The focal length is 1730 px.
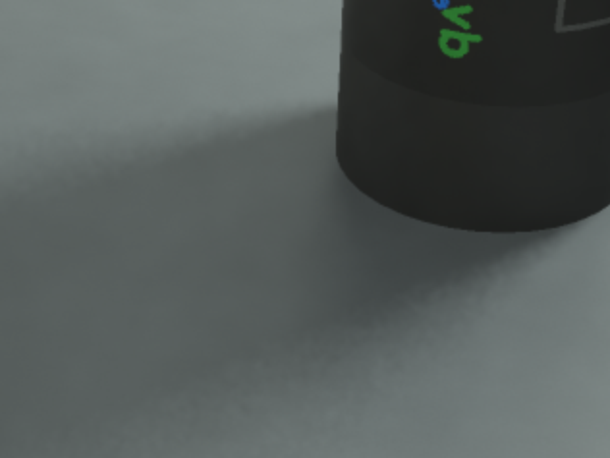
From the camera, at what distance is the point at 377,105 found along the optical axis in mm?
483

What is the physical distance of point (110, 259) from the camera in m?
0.469

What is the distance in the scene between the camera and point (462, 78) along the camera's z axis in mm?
462

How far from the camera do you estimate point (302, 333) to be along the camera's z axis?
0.443m

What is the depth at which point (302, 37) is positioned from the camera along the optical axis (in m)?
0.586

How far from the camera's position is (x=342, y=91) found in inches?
19.77

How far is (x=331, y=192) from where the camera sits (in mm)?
502
